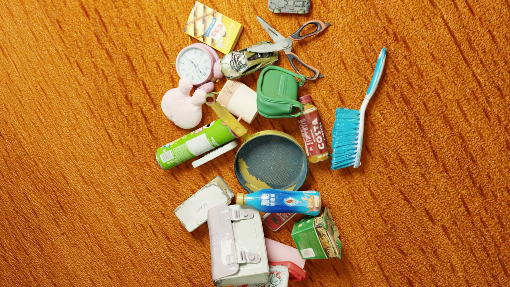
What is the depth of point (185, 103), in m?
0.964
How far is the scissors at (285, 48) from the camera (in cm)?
92.1
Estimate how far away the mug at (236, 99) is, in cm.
95.8
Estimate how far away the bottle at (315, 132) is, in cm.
95.3
